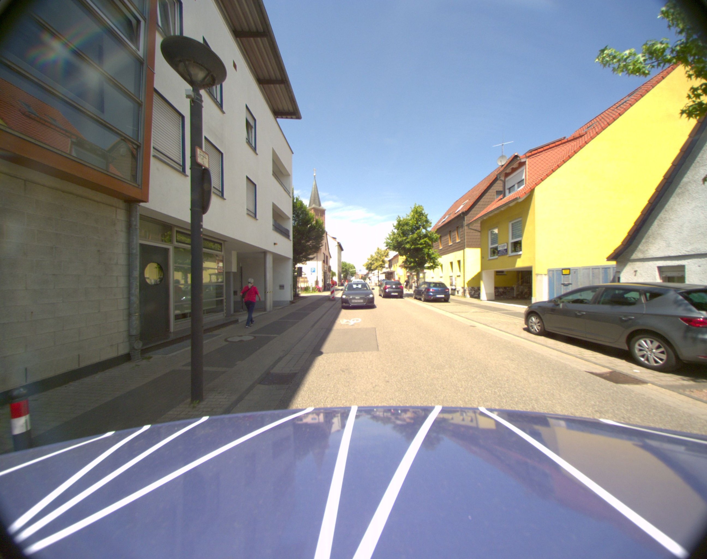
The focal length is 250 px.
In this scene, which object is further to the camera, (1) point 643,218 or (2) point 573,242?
(2) point 573,242

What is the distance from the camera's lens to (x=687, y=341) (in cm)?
369

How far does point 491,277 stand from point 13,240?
20036 millimetres

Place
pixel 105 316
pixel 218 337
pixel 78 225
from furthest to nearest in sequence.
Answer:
1. pixel 218 337
2. pixel 105 316
3. pixel 78 225

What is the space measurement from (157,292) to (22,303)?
9.79ft

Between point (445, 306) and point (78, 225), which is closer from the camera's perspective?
point (78, 225)

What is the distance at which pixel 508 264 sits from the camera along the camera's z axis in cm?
1454

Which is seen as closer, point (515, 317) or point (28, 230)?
point (28, 230)

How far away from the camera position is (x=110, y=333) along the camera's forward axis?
14.1ft

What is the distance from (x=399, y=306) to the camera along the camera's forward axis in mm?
14800

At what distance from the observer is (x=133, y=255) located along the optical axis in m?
4.65

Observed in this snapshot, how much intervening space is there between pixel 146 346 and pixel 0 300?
3.06m

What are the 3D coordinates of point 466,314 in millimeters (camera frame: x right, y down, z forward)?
(5263, 1500, 11674)

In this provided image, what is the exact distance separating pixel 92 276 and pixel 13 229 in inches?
42.0

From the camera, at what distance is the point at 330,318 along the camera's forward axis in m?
11.3

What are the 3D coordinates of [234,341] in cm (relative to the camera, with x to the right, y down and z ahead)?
(-331, 163, 683)

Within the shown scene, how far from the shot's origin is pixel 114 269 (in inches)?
173

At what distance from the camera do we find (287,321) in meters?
10.1

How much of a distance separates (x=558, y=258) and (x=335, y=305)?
1237cm

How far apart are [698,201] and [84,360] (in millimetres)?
14050

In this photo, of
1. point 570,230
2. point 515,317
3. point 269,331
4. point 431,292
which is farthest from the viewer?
point 431,292

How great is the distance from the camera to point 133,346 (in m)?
4.58

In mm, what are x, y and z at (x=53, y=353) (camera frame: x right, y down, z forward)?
(-4255, 999, 3505)
